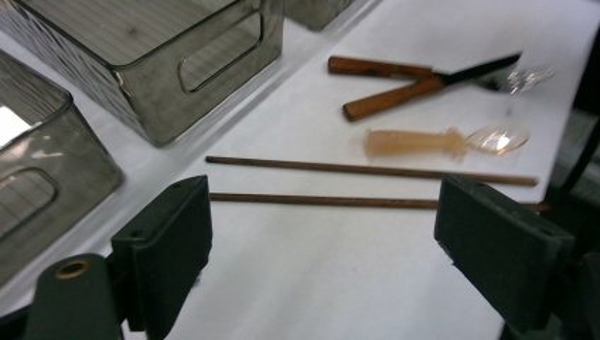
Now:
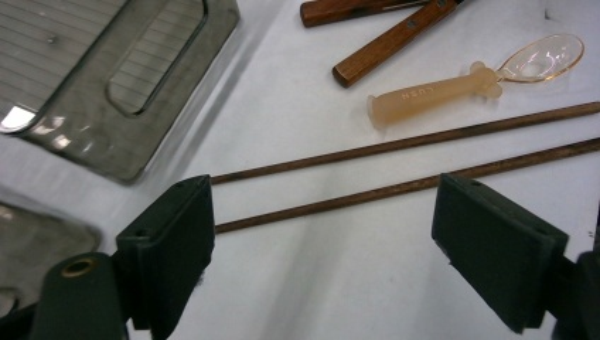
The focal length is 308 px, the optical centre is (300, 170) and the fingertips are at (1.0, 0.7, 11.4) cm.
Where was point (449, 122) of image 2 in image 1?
[424, 165]
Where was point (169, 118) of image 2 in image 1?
[207, 107]
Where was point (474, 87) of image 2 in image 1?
[447, 143]
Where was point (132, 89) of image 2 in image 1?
[192, 74]
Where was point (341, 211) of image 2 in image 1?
[326, 208]
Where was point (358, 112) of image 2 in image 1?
[356, 141]
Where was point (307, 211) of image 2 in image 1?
[299, 201]
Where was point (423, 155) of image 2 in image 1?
[399, 183]
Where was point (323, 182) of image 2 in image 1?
[317, 182]
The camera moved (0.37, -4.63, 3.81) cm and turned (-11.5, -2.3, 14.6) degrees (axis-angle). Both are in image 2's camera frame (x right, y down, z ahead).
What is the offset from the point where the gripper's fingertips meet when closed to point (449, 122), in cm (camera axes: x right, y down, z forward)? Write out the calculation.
In image 1: (424, 165)
Lens distortion: small
Corrected for the turn = (424, 165) rotated by (11.5, 2.3, -14.6) degrees = (429, 67)
Disparity in y = 67 − 122 = -55 px
Pixels from centre = 67 − 170 = -103 px
Depth = (focal length × move down − pixels from centre × move ahead) ÷ disparity = (308 × (-4.63) − (-103) × 3.81) ÷ (-55) = (-1426.04 − (-392.43)) ÷ (-55) = -1033.61 ÷ (-55) = 18.8 cm
Right of the camera = (x − centre x) × depth ÷ focal length = (449 − 300) × 18.8 ÷ 308 = 9.1 cm
Down from the camera = (y − centre y) × depth ÷ focal length = (122 − 170) × 18.8 ÷ 308 = -2.9 cm
Offset = (right, down, depth) − fingertips = (9.1, -2.9, 18.8) − (1.0, 0.7, 11.4) = (8.1, -3.6, 7.4) cm
Would closing now pinch that exact spot? no
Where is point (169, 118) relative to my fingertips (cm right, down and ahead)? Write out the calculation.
In image 1: (207, 107)
Lens distortion: small
Corrected for the turn = (207, 107) rotated by (11.5, 2.3, -14.6) degrees = (194, 67)
Disparity in y = 67 − 118 = -51 px
Pixels from centre = 67 − 170 = -103 px
Depth = (focal length × move down − pixels from centre × move ahead) ÷ disparity = (308 × (-4.63) − (-103) × 3.81) ÷ (-51) = (-1426.04 − (-392.43)) ÷ (-51) = -1033.61 ÷ (-51) = 20.3 cm
Right of the camera = (x − centre x) × depth ÷ focal length = (169 − 300) × 20.3 ÷ 308 = -8.6 cm
Down from the camera = (y − centre y) × depth ÷ focal length = (118 − 170) × 20.3 ÷ 308 = -3.4 cm
Offset = (right, down, depth) − fingertips = (-8.6, -3.4, 20.3) − (1.0, 0.7, 11.4) = (-9.6, -4.1, 8.9) cm
Would closing now pinch that exact spot? no
